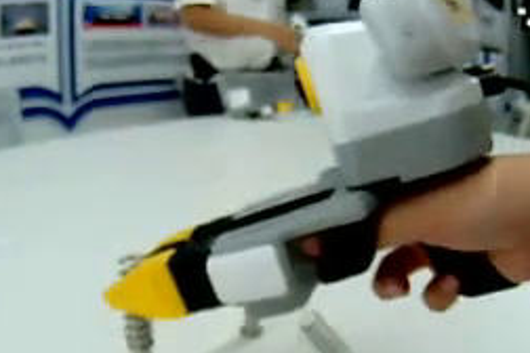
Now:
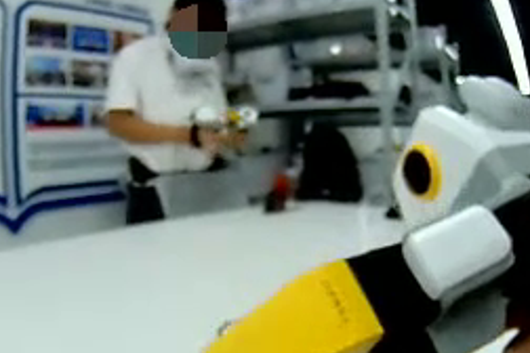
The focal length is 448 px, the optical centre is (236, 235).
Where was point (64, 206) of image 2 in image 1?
[118, 104]
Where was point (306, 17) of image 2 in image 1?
out of view
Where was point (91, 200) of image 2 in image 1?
[146, 98]
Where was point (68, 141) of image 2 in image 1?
[125, 40]
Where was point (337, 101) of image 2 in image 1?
hidden
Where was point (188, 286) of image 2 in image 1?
[250, 168]
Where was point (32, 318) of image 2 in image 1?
[98, 189]
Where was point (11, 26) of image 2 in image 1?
out of view
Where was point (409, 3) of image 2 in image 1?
out of view
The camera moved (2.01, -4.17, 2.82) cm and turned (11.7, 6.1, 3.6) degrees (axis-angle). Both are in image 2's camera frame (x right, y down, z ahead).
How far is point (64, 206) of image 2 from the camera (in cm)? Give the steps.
Same point in image 1: (118, 104)
Lens distortion: too large to triangulate
Depth by eye ≈ 237.2 cm
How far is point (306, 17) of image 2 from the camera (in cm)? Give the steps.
Same point in image 1: out of view, so can't triangulate
Depth by eye ≈ 230.1 cm
